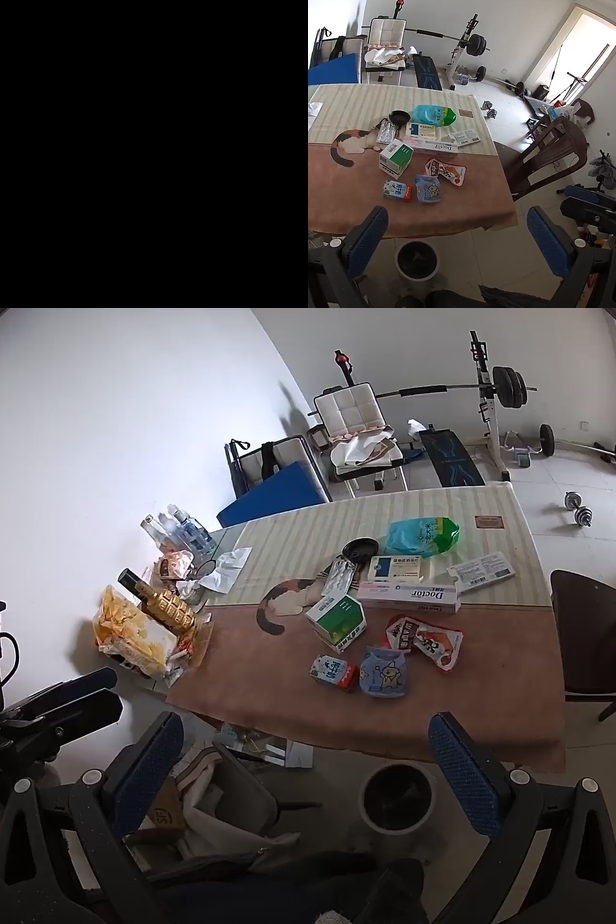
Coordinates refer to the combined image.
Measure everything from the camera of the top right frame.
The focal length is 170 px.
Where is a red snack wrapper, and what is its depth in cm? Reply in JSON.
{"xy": [446, 171], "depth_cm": 61.2}
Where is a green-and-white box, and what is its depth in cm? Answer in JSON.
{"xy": [396, 155], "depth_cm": 49.0}
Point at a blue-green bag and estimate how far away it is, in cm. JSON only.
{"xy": [434, 115], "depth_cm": 71.3}
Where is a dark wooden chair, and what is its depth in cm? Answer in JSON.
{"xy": [546, 153], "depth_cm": 112.5}
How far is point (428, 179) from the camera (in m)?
0.54
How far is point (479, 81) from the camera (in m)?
2.61
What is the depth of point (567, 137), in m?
0.97
